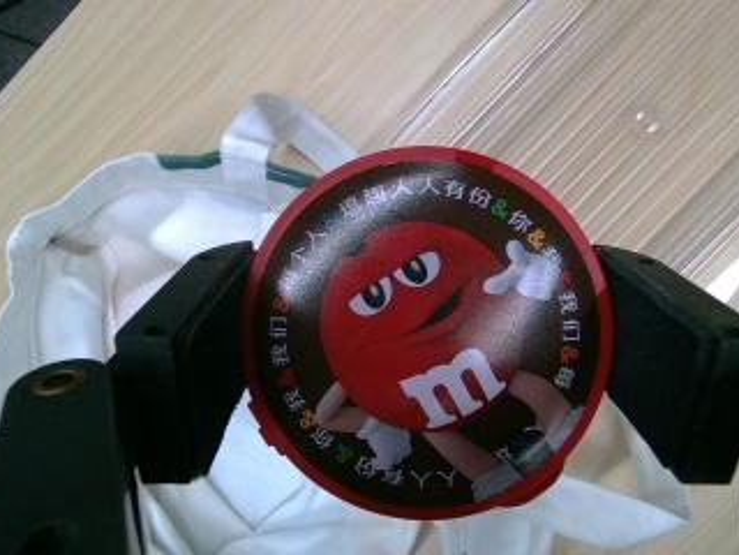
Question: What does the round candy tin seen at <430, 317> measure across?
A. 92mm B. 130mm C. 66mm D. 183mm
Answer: C

